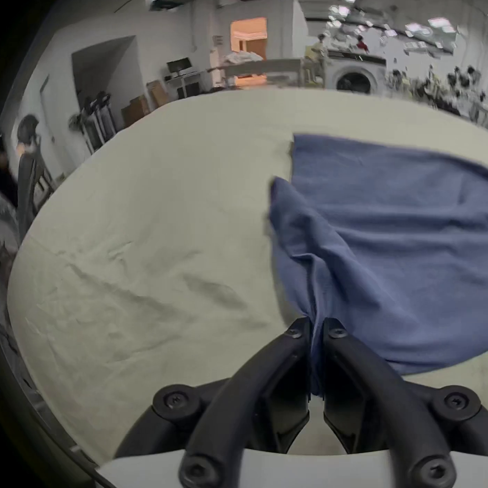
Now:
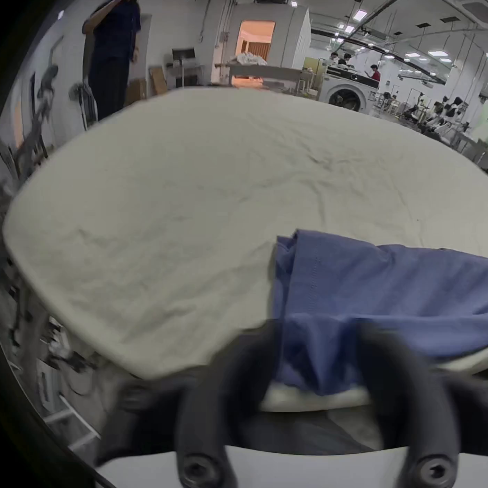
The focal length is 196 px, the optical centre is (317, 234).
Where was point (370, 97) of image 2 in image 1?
[379, 75]
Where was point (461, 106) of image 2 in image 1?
[475, 76]
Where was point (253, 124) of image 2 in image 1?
[228, 141]
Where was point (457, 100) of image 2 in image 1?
[470, 70]
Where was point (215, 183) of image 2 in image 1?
[157, 280]
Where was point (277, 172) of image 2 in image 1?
[244, 241]
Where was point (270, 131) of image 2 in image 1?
[249, 148]
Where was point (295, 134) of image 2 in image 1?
[284, 146]
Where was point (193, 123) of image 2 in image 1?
[158, 155]
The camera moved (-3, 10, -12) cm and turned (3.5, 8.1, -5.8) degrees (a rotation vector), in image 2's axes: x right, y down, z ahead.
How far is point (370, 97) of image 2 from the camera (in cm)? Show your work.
Match in image 1: (379, 75)
Lens distortion: too large to triangulate
Estimated depth: about 174.5 cm
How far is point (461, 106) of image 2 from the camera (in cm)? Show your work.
Match in image 1: (475, 76)
Lens distortion: too large to triangulate
Estimated depth: about 462.1 cm
